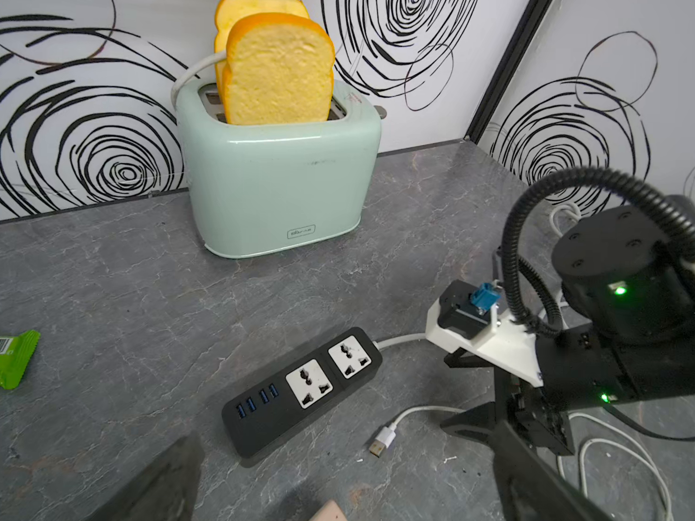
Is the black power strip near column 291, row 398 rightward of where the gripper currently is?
No.

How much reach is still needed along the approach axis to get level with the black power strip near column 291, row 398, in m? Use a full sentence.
Ignoring sideways offset, the black power strip near column 291, row 398 is ahead of the fingertips along the tool axis by 0.143 meters.

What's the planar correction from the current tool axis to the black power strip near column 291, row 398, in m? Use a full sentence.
The sideways and vertical offset from the gripper's axis to the black power strip near column 291, row 398 is 0.047 meters left and 0.136 meters down.

